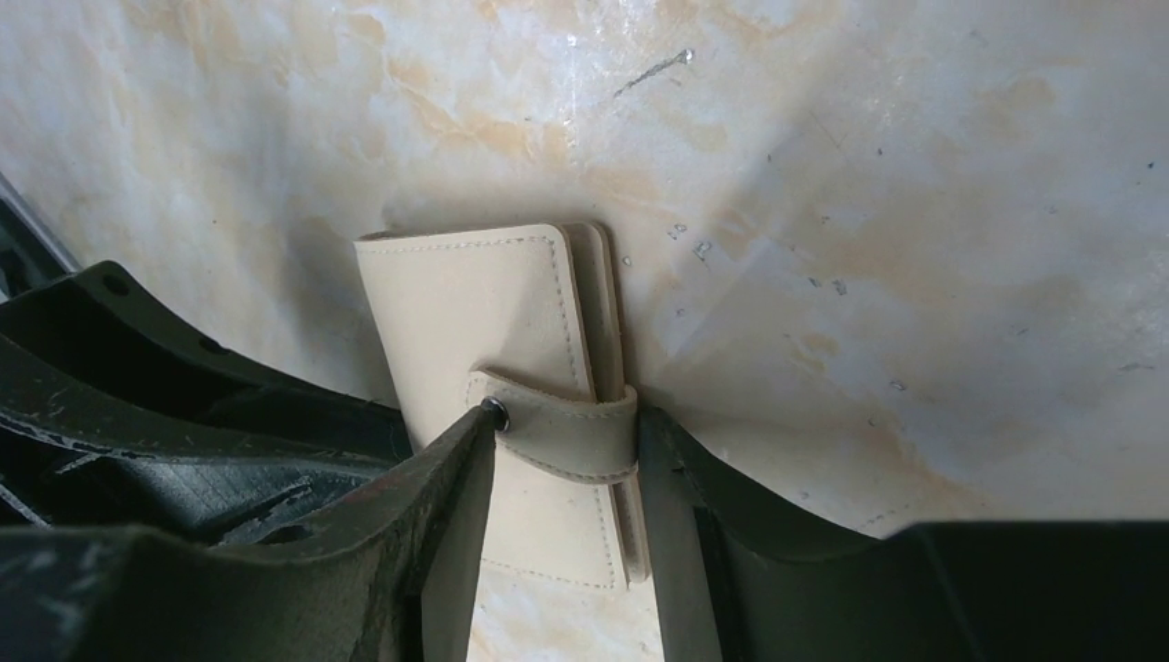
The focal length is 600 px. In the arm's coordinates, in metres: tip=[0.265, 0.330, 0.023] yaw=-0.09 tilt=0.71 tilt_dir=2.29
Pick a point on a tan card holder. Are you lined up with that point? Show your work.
Tan card holder: pixel (492, 299)
Spot straight below the gripper: (569, 417)
Gap right in the image ≈ -0.022 m
Gap up in the image ≈ 0.027 m
Image right, in the arm's axes = (cos(yaw), sin(yaw)) = (cos(-0.09), sin(-0.09)) = (0.996, -0.090)
Image up, in the arm's axes = (-sin(yaw), cos(yaw)) = (0.090, 0.996)
Move = gap right × image right + gap up × image up = -0.022 × (0.996, -0.090) + 0.027 × (0.090, 0.996) = (-0.019, 0.029) m
Goal = tip + move = (0.265, 0.330) + (-0.019, 0.029) = (0.246, 0.359) m
Distance to move = √((-0.019)² + 0.029²) = 0.035 m
Lined up (within 0.02 m)? 0.035 ≥ 0.02, so no
